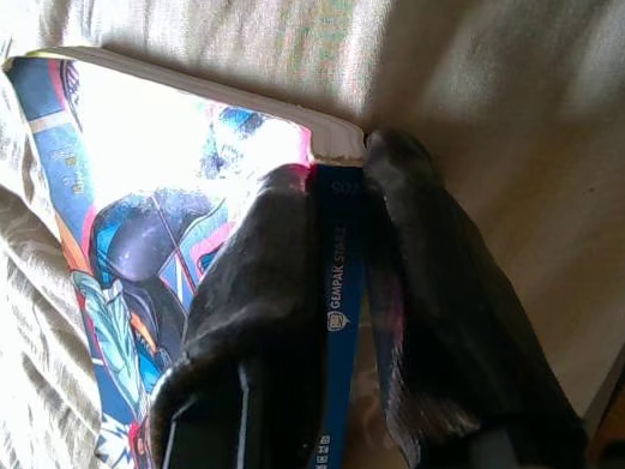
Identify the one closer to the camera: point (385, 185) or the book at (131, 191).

Point (385, 185)

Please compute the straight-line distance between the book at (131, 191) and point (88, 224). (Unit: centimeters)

About 3.8 cm

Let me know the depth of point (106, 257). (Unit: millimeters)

About 182 mm

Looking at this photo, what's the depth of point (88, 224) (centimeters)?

About 18.3 cm

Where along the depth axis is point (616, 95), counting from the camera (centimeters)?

About 8.3 cm

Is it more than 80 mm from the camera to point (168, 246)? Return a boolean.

True

